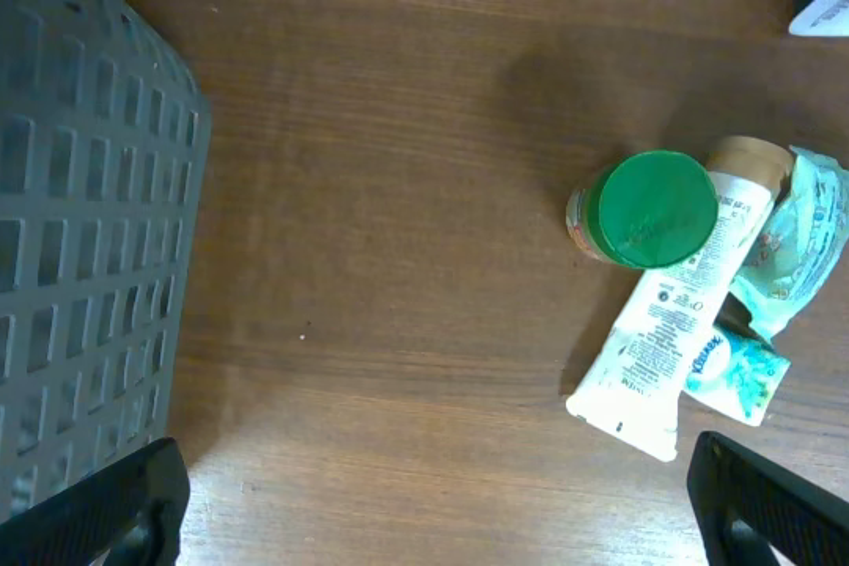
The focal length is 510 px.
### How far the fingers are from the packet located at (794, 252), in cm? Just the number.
32.1

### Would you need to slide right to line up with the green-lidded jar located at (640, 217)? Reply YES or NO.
YES.

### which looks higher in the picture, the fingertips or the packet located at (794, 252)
The packet located at (794, 252).

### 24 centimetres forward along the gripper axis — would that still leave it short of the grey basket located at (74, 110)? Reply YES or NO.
NO.

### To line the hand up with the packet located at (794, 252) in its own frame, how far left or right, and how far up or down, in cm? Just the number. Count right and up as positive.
(22.2, -5.0)

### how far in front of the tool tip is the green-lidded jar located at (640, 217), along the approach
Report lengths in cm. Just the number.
19.5

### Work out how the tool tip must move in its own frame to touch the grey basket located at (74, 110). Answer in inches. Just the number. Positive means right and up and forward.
(-5.8, 1.8, 5.6)

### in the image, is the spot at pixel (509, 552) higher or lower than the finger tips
Lower.

